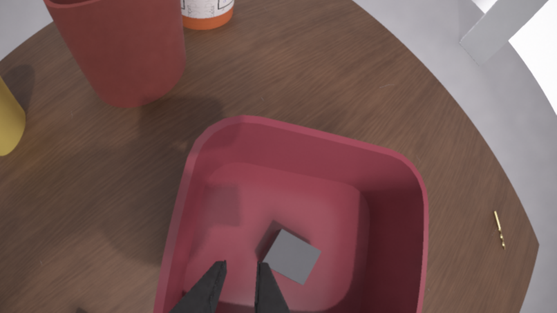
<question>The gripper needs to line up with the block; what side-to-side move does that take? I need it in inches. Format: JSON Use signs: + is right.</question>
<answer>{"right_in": 1.0}</answer>
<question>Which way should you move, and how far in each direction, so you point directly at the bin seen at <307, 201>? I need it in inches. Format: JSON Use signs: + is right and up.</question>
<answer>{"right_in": 1.6, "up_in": 0.6}</answer>
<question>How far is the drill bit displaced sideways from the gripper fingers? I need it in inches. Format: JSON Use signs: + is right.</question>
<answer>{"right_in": 11.3}</answer>
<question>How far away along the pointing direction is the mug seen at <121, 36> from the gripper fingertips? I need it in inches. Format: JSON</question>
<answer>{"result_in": 0.6}</answer>
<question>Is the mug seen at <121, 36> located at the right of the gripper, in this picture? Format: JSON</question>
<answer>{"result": false}</answer>
